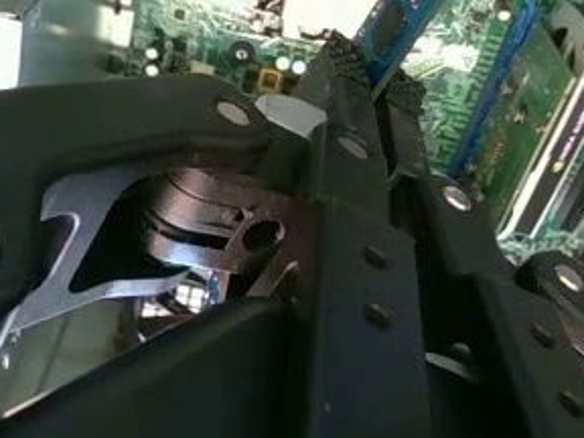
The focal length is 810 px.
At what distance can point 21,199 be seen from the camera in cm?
8.1

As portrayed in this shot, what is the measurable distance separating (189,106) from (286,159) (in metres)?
0.019

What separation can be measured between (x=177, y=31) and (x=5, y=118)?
269 mm

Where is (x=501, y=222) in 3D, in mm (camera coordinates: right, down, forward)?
(82, 1, 317)

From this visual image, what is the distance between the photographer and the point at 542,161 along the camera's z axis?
300 mm

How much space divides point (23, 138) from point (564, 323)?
2.90 inches

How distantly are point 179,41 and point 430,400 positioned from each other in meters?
0.289

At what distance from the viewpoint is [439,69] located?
35.6 centimetres

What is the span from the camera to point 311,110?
13.9cm

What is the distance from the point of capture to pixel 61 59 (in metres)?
0.261

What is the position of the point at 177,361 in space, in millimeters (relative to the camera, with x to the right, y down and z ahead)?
(-11, 13, 76)

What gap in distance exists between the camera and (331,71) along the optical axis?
0.154 meters

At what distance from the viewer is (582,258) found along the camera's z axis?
419 mm

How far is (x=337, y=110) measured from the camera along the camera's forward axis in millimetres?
139

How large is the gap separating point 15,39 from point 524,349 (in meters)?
0.158

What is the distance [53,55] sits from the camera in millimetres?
245

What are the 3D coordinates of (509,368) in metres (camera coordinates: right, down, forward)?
(0.023, 0.016, 0.088)

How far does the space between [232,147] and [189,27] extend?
25.0 cm

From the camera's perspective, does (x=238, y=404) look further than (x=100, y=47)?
No
